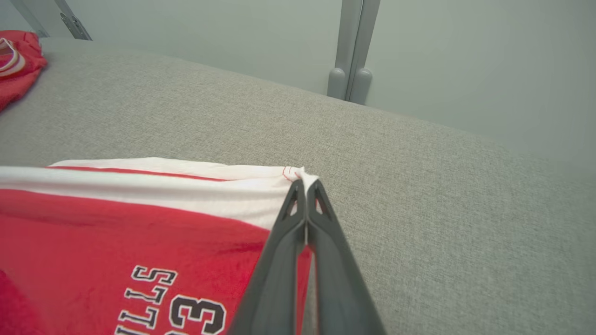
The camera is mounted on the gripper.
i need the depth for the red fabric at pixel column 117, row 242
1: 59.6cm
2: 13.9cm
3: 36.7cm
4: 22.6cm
2: 13.9cm
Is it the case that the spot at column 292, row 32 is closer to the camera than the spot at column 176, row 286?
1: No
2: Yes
1: No
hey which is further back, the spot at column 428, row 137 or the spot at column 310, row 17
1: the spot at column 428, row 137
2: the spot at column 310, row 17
2: the spot at column 310, row 17
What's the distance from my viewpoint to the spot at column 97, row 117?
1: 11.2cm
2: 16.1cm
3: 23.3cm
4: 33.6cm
3: 23.3cm
